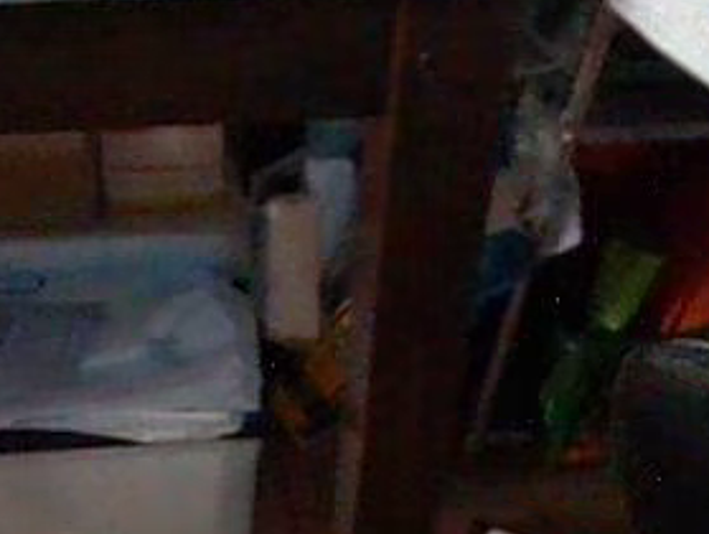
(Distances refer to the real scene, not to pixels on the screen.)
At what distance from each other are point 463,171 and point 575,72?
0.412 metres

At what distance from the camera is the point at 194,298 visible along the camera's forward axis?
0.991 m

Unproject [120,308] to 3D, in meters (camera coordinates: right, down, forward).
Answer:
(-0.228, 0.041, 0.982)

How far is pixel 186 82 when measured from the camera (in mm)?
508

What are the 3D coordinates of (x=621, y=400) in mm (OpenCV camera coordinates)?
(26, 13, 107)

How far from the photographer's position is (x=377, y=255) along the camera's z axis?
0.598 meters

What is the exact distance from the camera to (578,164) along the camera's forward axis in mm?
1045

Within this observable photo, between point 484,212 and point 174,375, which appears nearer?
point 484,212

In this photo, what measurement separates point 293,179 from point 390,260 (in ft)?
1.656

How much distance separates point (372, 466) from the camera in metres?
0.696

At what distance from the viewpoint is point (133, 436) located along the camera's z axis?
899mm

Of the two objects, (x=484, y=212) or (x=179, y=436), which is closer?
(x=484, y=212)

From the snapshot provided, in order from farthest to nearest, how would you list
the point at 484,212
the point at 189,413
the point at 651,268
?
the point at 651,268
the point at 189,413
the point at 484,212

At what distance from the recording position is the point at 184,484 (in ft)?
3.114

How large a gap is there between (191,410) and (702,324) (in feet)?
1.666

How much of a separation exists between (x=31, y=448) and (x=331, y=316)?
32.0 centimetres

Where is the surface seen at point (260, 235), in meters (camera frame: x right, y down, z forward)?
(-0.094, -0.031, 1.014)

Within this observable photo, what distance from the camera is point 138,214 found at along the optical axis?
1055 millimetres

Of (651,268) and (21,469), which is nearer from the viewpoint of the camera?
(21,469)

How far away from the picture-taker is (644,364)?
104 millimetres

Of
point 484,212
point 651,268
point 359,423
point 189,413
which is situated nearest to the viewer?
point 484,212

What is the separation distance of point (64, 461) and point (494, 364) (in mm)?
428

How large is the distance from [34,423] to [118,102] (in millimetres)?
454
